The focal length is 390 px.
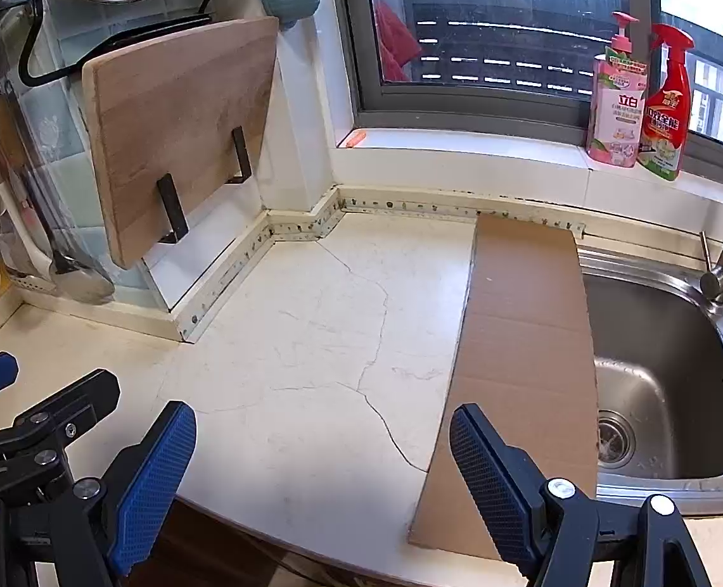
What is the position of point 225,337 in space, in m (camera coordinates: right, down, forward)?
(-0.190, 0.062, 0.524)

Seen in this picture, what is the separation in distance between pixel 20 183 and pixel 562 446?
2.614 feet

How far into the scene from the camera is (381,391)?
444mm

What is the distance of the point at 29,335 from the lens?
57.4cm

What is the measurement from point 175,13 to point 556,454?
2.467 ft

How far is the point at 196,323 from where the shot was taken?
1.805ft

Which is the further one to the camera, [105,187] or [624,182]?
[624,182]

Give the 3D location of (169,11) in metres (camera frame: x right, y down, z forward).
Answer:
(-0.261, -0.415, 0.405)

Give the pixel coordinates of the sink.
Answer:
[653,382]

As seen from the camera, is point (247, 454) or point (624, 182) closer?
point (247, 454)

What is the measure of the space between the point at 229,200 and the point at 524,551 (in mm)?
633

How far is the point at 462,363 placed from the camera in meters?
0.455

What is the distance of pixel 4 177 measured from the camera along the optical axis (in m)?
0.383

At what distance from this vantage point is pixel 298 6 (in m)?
0.486

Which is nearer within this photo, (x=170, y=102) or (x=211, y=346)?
(x=170, y=102)

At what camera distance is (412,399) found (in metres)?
0.433

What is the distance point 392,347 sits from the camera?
0.487 m

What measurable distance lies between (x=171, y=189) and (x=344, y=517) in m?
0.423
